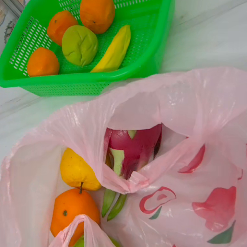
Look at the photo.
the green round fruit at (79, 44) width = 72 mm.
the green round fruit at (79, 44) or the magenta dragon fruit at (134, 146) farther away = The green round fruit.
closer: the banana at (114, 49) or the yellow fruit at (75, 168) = The yellow fruit.
